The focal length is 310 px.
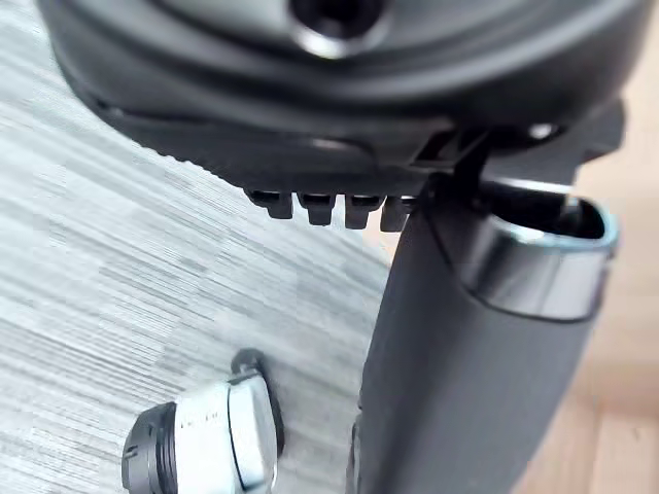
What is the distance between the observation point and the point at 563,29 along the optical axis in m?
0.037

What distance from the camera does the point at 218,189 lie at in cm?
62.2

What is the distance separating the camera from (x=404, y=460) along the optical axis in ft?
0.199

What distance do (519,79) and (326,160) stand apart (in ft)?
0.109

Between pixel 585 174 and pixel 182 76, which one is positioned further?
pixel 585 174

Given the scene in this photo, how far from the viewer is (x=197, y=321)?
1.867 ft

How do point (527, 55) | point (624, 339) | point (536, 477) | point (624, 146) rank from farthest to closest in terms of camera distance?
point (536, 477) → point (624, 339) → point (624, 146) → point (527, 55)

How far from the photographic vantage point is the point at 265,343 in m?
0.606

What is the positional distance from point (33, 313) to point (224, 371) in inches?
12.31

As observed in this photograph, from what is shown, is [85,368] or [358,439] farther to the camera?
[85,368]

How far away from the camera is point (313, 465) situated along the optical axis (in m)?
0.599

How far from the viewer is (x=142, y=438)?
0.327 meters

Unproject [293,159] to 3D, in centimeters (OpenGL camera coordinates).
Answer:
(-1.0, 2.1, -6.2)

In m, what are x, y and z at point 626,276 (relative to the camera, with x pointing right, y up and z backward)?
(0.326, -0.016, -0.350)

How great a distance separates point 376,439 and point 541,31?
2.95 inches

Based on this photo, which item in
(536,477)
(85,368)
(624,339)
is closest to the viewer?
(624,339)

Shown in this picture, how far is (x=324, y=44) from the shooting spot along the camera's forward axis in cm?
4.2

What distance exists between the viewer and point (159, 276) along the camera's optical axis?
0.558 metres

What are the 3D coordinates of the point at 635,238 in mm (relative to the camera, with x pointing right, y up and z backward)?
(298, 24, -310)

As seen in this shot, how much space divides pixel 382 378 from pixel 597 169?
1.091 ft

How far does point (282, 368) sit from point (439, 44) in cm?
63.1

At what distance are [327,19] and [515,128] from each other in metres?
0.031

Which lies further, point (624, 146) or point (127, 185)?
point (127, 185)
